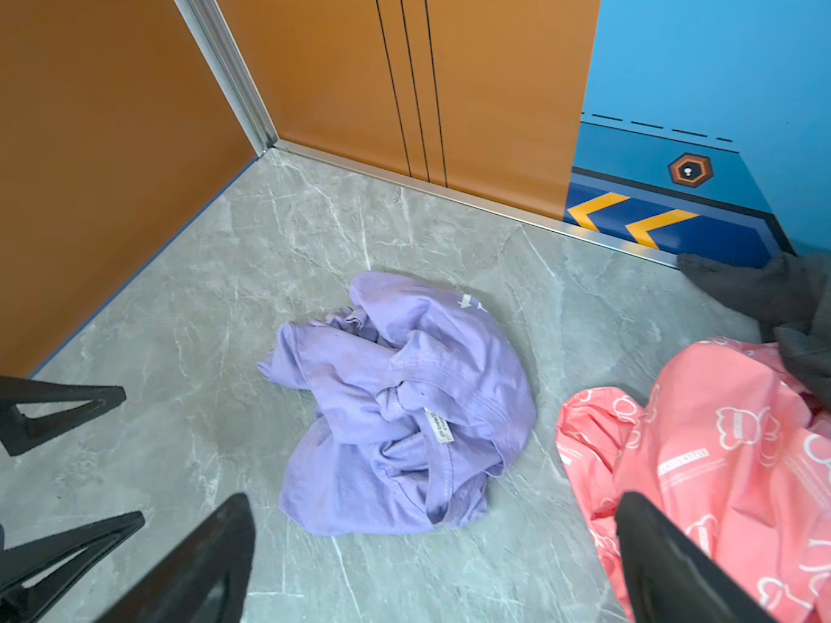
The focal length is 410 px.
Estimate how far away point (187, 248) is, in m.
0.671
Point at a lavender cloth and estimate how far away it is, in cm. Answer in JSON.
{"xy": [413, 353], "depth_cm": 42.0}
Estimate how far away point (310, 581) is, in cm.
39.5
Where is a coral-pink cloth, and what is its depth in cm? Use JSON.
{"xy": [795, 505], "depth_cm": 24.9}
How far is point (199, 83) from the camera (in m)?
0.712
